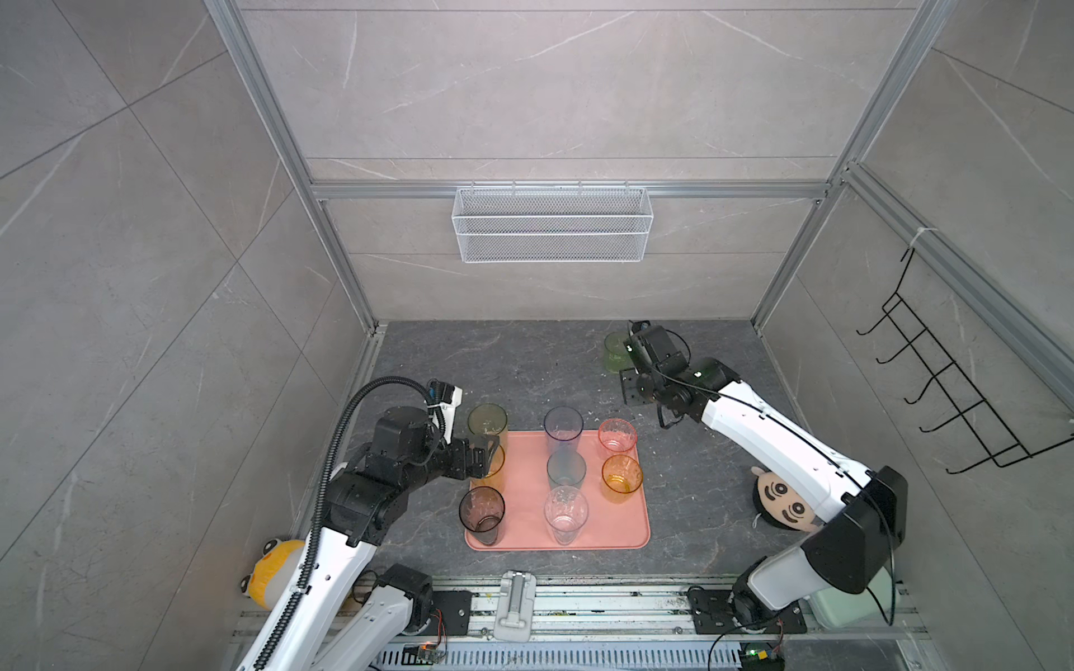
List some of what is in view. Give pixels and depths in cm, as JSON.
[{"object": "tall blue glass", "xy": [564, 424], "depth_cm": 88.0}, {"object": "tall green glass", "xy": [491, 418], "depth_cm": 88.3}, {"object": "tall dark grey glass", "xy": [481, 515], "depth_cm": 83.3}, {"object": "teal dimpled glass", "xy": [566, 468], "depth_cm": 88.4}, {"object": "white clamp on rail", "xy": [513, 622], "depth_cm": 71.9}, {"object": "white wire basket", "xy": [531, 232], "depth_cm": 95.7}]
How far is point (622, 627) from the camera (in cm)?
74.1
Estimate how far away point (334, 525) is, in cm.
45.5
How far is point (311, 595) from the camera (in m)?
0.419
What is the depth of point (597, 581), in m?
0.803
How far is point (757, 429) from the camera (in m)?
0.495
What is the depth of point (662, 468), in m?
0.938
